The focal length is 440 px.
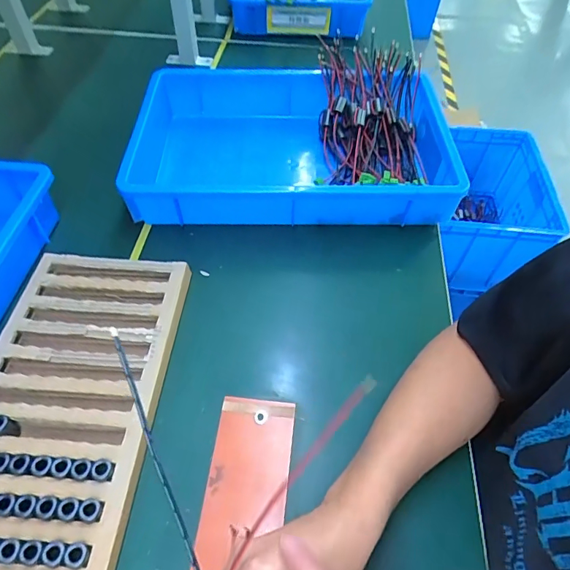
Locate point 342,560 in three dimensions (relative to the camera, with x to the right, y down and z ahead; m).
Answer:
(0.040, 0.194, 0.311)

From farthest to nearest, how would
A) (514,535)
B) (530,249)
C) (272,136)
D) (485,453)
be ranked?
(530,249) > (272,136) > (485,453) > (514,535)

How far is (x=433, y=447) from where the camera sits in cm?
37.4

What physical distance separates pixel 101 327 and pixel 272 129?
0.432 meters

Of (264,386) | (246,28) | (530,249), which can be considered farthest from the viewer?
(530,249)

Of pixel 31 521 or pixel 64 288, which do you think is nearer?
pixel 31 521

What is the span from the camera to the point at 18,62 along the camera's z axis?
0.790 meters

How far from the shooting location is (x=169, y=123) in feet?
2.193

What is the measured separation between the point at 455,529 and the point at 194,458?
0.790ft

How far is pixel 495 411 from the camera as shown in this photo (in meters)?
0.397

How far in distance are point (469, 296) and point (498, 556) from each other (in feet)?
2.879

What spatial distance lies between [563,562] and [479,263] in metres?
0.862

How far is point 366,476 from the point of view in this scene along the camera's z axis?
34.6cm

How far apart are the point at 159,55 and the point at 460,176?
567 mm

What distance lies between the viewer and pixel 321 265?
54.8cm

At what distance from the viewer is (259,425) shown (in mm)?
426

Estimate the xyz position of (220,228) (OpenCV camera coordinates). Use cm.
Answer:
(-8.6, -7.5, 58.7)

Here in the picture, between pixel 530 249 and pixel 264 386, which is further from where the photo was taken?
pixel 530 249

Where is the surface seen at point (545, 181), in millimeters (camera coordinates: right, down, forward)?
(656, -260, 1113)

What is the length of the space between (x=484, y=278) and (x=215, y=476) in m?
0.915

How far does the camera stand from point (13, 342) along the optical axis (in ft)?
1.506

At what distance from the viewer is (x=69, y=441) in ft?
1.314
